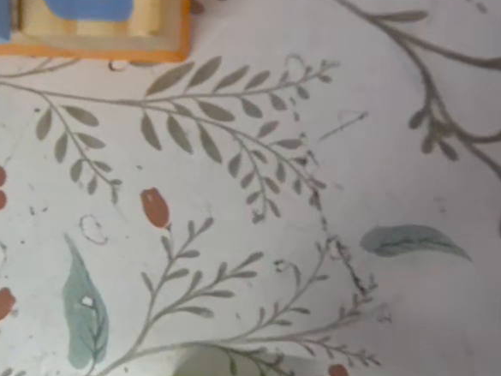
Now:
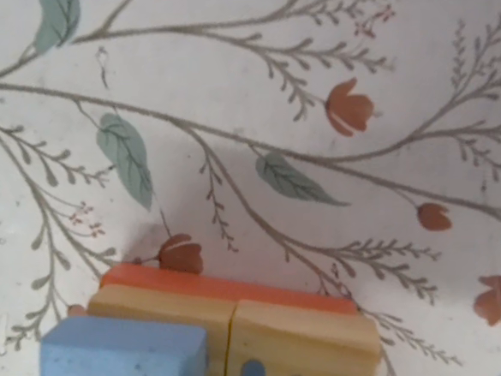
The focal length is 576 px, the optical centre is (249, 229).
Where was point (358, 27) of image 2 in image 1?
out of view
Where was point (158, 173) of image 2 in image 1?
out of view
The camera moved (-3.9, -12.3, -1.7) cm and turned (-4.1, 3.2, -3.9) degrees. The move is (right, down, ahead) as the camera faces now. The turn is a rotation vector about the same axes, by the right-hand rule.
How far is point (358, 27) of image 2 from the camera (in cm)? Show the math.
In image 1: out of view, so can't triangulate
Depth: about 13.1 cm
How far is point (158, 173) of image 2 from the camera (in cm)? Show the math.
In image 1: out of view, so can't triangulate
Depth: about 14.1 cm
